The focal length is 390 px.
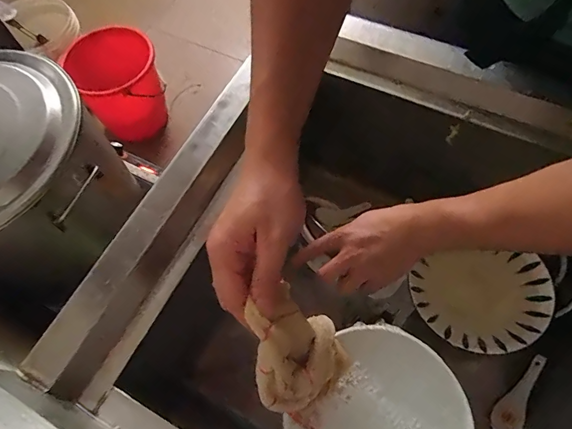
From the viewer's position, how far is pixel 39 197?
50.7cm

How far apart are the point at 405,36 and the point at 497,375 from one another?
1.592 ft

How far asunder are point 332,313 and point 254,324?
0.33 meters

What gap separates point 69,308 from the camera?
370 mm

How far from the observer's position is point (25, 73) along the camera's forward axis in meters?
0.59

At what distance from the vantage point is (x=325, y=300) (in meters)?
0.61

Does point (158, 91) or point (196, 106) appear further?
point (196, 106)

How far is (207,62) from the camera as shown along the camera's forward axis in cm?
159.4

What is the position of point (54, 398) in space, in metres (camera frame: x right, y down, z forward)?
(-0.213, 0.169, 0.341)

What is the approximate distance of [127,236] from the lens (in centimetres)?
40.0

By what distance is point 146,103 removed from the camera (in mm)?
1283

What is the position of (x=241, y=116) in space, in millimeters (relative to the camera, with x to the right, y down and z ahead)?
(-54, -118, 466)

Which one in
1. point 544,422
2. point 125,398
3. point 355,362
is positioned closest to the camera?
point 125,398

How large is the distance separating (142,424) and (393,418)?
25.1 centimetres

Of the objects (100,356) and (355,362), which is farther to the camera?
(355,362)

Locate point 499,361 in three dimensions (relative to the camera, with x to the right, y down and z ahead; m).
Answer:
(0.307, 0.212, 0.563)

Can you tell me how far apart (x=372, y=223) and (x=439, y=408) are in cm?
20.8

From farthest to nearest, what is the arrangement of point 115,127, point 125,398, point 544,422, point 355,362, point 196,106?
1. point 196,106
2. point 115,127
3. point 544,422
4. point 355,362
5. point 125,398

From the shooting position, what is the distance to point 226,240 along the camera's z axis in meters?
0.30

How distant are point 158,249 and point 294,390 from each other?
7.90 inches

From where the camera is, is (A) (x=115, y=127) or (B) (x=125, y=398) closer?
(B) (x=125, y=398)

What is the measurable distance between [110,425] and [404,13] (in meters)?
1.33

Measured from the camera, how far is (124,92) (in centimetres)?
118.6
